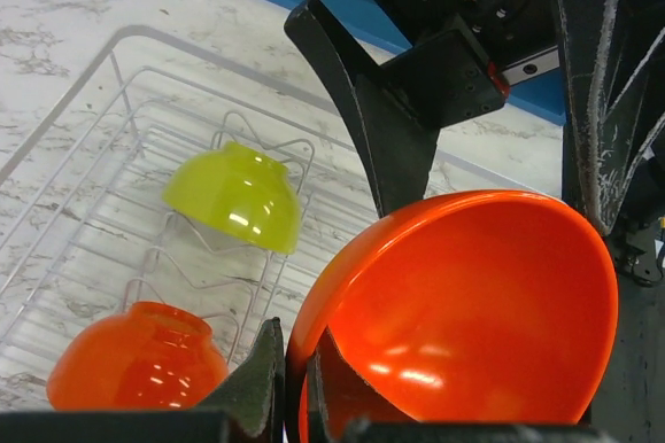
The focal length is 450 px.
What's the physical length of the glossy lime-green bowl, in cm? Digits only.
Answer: 9.5
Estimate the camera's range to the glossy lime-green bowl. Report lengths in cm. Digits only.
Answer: 31.3
